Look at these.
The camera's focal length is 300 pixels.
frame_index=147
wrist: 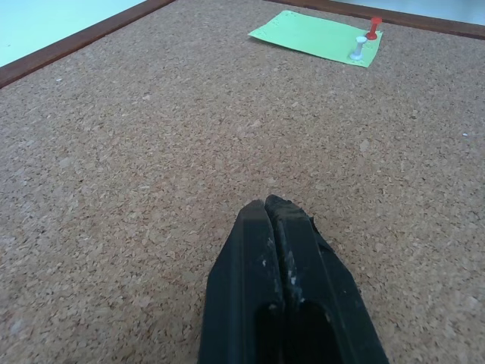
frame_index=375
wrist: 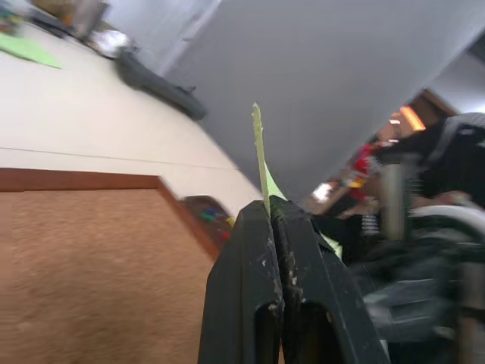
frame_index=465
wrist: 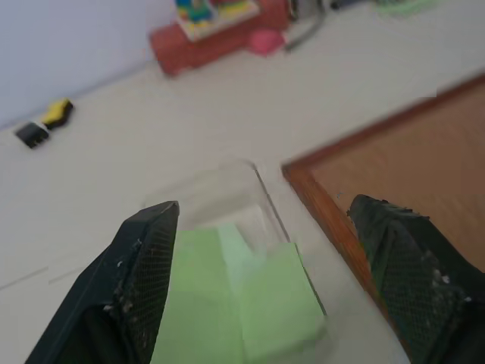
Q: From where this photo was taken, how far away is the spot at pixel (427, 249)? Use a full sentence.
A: The range from the camera to the spot at pixel (427, 249) is 6.5cm.
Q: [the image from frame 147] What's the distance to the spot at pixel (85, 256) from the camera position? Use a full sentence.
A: The estimated depth of the spot at pixel (85, 256) from the camera is 9.8cm.
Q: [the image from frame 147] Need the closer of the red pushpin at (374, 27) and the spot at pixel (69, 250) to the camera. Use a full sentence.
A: Looking at the red pushpin at (374, 27) and the spot at pixel (69, 250), what sits nearer the lens is the spot at pixel (69, 250).
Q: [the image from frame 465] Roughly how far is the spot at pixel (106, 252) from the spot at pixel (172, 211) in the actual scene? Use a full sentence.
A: The spot at pixel (172, 211) lies at a distance from the spot at pixel (106, 252) of about 3.0cm.
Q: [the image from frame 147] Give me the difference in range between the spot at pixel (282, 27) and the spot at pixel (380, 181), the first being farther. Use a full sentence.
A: Measured from the camera, the spot at pixel (282, 27) sits behind the spot at pixel (380, 181) by 8.9cm.
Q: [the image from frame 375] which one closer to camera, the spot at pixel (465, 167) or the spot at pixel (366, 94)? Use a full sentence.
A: The nearer to the camera, of the spot at pixel (465, 167) and the spot at pixel (366, 94), is the spot at pixel (465, 167).
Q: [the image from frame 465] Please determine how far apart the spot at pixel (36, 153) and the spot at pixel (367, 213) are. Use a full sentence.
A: The vector from the spot at pixel (36, 153) to the spot at pixel (367, 213) has a length of 62.9cm.
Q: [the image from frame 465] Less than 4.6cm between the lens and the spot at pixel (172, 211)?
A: no
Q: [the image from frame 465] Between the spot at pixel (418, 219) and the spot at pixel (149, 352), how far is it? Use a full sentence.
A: The spot at pixel (418, 219) lies at a distance from the spot at pixel (149, 352) of about 7.4cm.
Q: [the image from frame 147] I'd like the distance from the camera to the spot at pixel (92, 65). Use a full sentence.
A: Measured from the camera, the spot at pixel (92, 65) is 17.8cm away.
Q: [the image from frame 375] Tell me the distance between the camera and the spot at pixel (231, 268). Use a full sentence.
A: The camera depth at the spot at pixel (231, 268) is 6.6cm.
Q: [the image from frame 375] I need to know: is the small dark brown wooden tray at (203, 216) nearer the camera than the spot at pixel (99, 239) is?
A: no
